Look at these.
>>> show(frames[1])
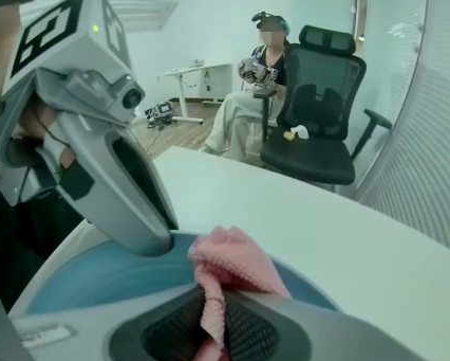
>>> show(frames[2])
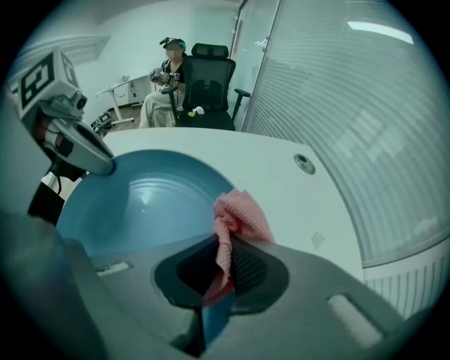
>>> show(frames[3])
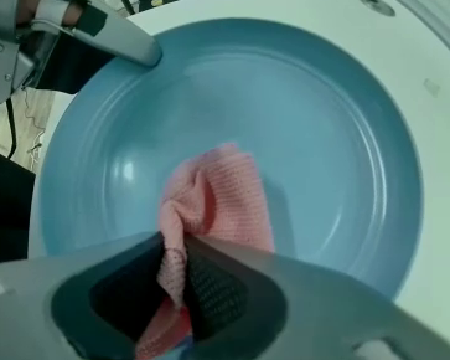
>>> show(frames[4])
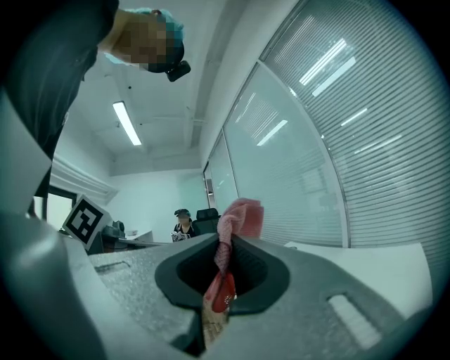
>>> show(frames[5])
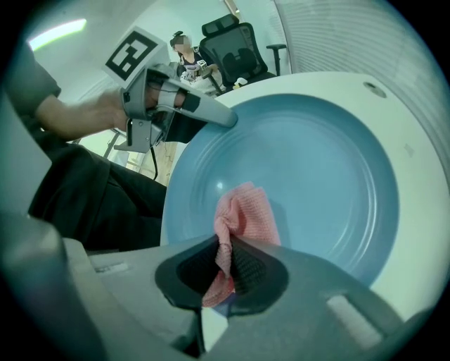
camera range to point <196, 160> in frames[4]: 3627 mm.
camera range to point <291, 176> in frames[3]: 141 mm.
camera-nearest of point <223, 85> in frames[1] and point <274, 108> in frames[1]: Point <274, 108> in frames[1].
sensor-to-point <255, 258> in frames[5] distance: 62 mm.
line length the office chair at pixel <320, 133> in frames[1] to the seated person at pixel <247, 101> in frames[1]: 550 mm.
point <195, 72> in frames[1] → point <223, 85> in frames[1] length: 620 mm.
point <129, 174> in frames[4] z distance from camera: 2688 mm.
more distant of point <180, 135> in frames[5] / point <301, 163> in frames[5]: Point <180, 135> in frames[5].
